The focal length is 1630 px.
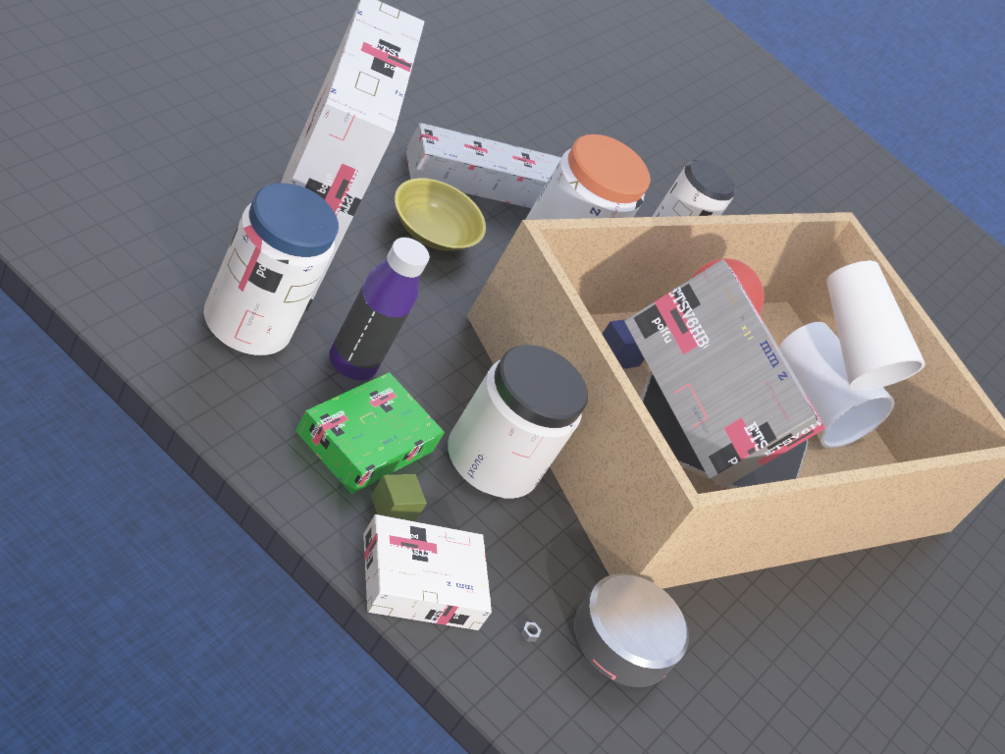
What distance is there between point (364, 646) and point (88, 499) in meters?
1.174

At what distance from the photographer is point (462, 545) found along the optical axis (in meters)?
1.221

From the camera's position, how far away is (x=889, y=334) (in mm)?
1429

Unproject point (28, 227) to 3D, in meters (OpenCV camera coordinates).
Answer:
(-0.375, -0.119, 1.289)

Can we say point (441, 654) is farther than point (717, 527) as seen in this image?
No

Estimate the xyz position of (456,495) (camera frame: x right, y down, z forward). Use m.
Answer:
(-0.036, 0.094, 1.290)

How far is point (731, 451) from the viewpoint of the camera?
4.287ft

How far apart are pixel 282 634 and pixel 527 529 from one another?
102.8 cm

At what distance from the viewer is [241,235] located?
4.037ft

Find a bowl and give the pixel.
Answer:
[439,214]

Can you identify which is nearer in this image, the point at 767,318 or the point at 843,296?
the point at 843,296

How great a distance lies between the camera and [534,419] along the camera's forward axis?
1240 millimetres

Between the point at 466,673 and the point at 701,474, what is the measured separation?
0.311 m

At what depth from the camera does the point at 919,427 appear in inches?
60.21

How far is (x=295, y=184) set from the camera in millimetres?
1269

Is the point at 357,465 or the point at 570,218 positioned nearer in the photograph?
the point at 357,465

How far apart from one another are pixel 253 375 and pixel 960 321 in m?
0.854

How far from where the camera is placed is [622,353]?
1.451m
